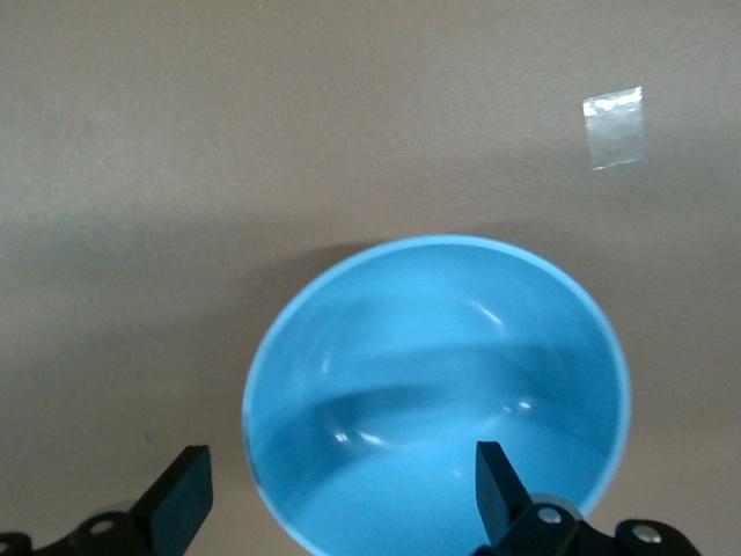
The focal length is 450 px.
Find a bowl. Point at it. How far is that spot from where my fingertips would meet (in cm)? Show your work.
Where the fingertips would meet: at (345, 452), depth ≈ 16.4 cm
Bowl: at (433, 344), depth ≈ 20.4 cm
Forward = object depth − fingertip depth = 20.4 − 16.4 = 4.0 cm
Right of the fingertips ≈ 3.7 cm
Down from the fingertips ≈ -3.4 cm
Total distance = √(forward² + right² + down²) = √(4.0² + 3.7² + (-3.4)²) = 6.4 cm
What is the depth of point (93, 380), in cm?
20.7
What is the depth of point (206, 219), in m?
0.192
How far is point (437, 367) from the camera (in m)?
0.207
